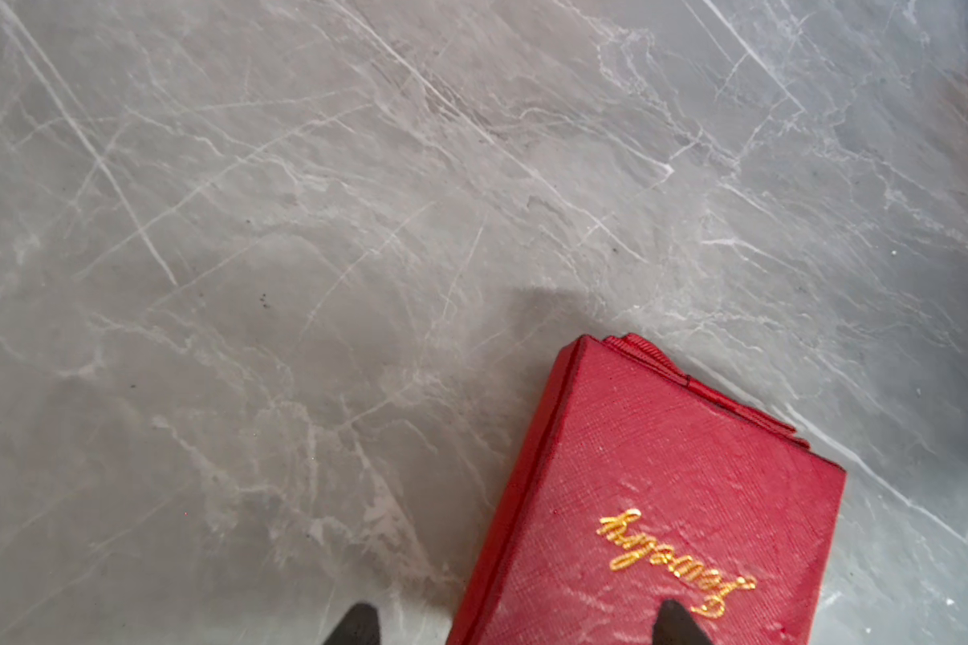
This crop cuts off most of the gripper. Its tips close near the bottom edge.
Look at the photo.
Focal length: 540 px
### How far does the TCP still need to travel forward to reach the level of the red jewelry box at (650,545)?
About 37 millimeters.

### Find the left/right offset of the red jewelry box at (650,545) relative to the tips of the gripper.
33 millimeters right.

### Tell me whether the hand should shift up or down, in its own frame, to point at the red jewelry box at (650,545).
Down.

